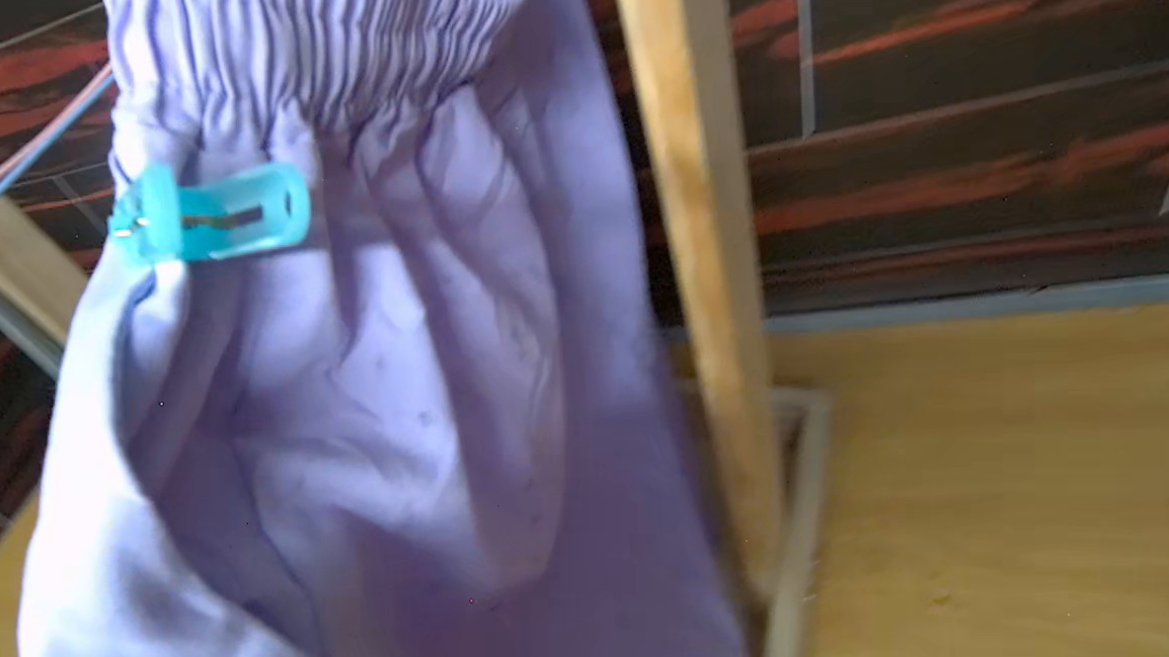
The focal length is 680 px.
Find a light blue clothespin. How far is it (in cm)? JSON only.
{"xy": [210, 214], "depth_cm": 14.2}
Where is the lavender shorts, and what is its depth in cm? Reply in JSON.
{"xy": [385, 439], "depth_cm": 17.3}
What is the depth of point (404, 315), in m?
0.17
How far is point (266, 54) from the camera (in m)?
0.15
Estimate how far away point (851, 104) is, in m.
0.45
